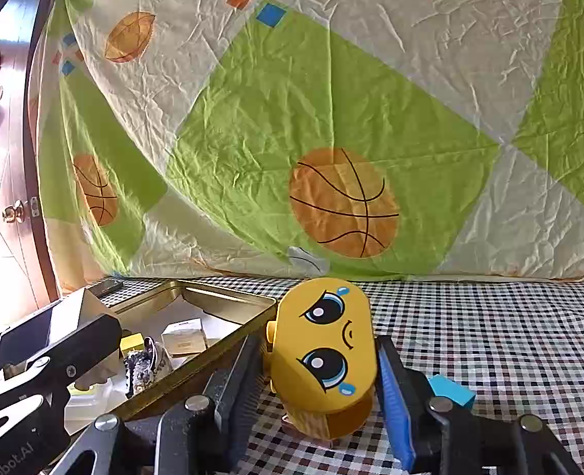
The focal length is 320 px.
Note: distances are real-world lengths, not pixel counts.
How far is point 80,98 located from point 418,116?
684 millimetres

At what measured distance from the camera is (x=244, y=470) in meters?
0.169

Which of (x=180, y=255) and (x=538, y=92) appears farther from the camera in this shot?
(x=180, y=255)

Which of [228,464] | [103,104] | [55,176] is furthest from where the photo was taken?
[55,176]

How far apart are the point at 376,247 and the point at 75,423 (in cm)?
42.6

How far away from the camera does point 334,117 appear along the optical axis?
0.411 metres

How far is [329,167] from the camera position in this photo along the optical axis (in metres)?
0.430

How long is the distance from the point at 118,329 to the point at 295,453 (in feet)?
0.478

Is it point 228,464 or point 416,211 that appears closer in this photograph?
point 228,464

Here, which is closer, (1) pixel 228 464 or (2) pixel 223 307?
(1) pixel 228 464

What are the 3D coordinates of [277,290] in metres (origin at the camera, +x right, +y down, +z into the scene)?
(-0.023, 0.082, 0.479)

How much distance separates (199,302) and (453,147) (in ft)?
1.344

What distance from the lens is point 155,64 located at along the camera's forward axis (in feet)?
1.537

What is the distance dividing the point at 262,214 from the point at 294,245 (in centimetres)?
6.8

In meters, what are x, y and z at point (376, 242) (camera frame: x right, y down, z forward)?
(0.119, 0.006, 0.433)

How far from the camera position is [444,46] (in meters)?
0.342

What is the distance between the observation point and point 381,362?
98 millimetres

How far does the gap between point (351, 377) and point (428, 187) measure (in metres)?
0.361

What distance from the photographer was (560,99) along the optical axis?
29.8 centimetres

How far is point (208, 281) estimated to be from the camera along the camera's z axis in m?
0.554

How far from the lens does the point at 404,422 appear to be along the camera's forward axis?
68 millimetres

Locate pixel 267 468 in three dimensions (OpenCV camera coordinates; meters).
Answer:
(-0.020, 0.154, 0.170)

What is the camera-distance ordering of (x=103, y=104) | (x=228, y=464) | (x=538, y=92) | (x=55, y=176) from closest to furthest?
(x=228, y=464)
(x=538, y=92)
(x=103, y=104)
(x=55, y=176)
